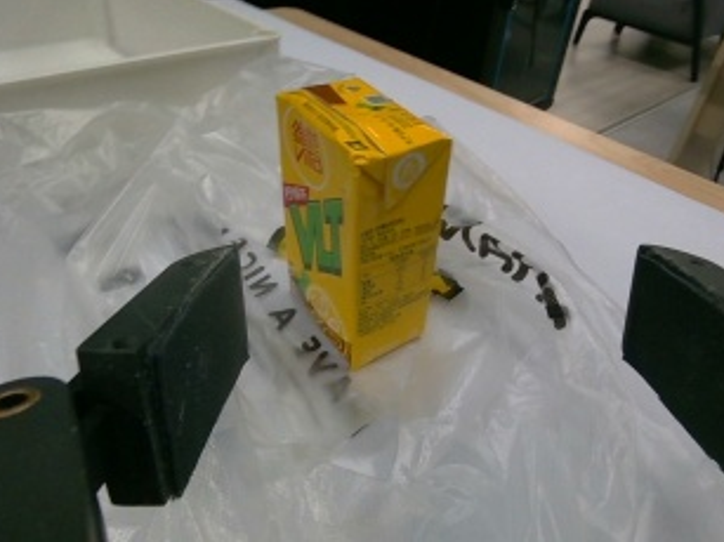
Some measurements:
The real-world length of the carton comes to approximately 121 millimetres.
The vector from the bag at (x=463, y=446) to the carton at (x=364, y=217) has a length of 98 millimetres.
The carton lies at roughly 181 millimetres from the camera.
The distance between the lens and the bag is 202 millimetres.
